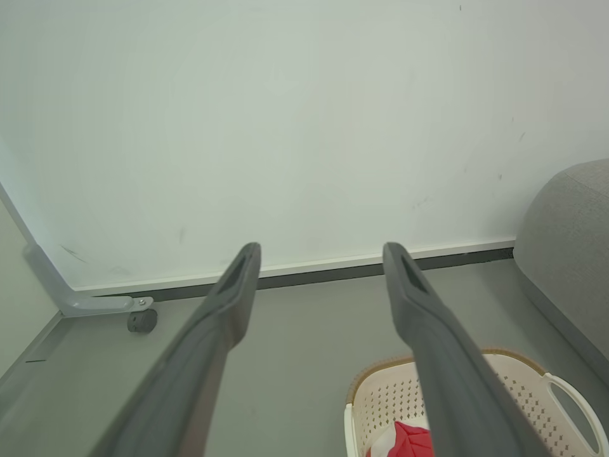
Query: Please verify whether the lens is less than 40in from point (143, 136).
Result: yes
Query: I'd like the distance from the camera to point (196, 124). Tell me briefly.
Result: Depth: 24.0in.
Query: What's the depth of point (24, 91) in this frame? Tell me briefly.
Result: Point (24, 91) sits about 22.1in away.
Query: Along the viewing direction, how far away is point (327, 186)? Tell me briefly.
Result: Roughly 27.1in.
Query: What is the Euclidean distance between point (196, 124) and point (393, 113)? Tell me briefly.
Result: Around 15.4in, point to point.
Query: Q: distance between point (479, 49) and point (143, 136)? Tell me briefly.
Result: That's roughly 26.4in.
